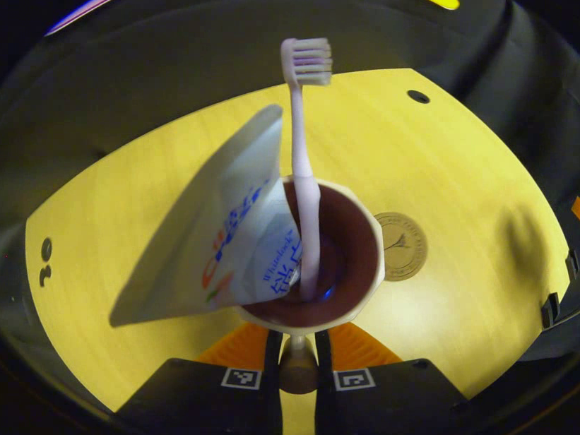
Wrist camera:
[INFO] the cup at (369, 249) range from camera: 0.096 m
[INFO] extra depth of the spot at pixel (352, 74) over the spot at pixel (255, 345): 0.299 m
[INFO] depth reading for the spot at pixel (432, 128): 0.324 m
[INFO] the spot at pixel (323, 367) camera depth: 0.072 m
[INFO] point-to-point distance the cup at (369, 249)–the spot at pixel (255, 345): 0.074 m
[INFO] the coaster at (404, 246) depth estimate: 0.246 m
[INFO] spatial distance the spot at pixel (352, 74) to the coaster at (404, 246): 0.420 m
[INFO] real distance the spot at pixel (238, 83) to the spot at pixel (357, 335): 0.409 m
